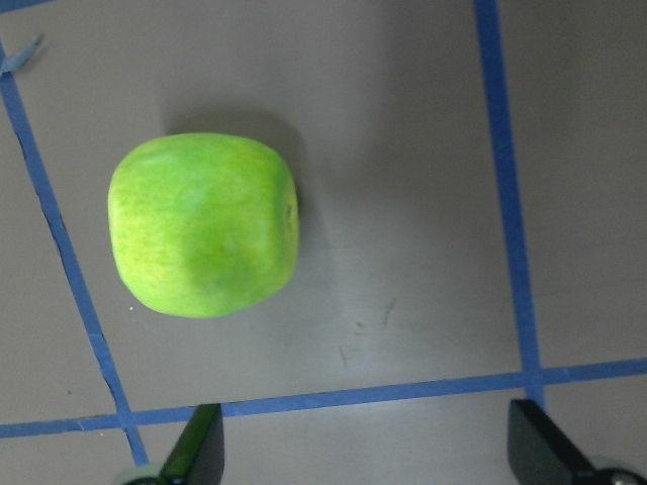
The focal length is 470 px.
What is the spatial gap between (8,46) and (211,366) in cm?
19.3

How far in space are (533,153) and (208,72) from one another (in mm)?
158

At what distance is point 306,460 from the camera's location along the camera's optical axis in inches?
11.16

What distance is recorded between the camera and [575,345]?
24.7 cm

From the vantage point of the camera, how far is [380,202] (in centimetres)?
23.5

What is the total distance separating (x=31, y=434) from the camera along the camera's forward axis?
295 mm

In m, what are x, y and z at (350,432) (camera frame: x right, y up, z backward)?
(0.014, -0.111, -0.275)

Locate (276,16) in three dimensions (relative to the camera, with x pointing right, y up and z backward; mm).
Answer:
(-23, 104, -213)

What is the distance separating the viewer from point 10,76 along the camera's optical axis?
23.0 cm

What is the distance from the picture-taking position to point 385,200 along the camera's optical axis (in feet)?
0.768

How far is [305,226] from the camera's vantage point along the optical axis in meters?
0.241

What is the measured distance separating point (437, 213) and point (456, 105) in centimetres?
5.2

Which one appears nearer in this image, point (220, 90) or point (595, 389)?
point (220, 90)

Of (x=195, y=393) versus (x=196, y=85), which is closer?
(x=196, y=85)

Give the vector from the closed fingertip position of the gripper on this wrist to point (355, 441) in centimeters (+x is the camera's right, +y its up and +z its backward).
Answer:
(0.5, -5.9, -11.6)

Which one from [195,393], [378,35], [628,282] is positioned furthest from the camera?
[195,393]

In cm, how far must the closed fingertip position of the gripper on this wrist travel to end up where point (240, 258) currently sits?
7.4

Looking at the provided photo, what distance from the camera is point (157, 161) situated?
18.5cm

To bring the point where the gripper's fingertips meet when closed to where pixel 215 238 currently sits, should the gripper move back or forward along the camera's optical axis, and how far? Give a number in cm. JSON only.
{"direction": "forward", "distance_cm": 2.1}

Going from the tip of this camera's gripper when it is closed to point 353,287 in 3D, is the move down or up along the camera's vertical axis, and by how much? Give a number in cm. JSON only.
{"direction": "up", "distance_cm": 3.5}

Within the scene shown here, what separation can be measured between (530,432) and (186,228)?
0.134 metres

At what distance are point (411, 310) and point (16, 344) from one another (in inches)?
9.09

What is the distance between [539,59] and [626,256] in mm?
106

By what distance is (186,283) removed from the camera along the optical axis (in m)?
0.186

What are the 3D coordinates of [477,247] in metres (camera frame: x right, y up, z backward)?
(0.076, -0.001, -0.237)

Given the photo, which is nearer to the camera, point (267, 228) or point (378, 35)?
point (267, 228)

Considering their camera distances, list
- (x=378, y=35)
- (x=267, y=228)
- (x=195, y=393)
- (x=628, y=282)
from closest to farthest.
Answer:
(x=267, y=228) → (x=378, y=35) → (x=628, y=282) → (x=195, y=393)
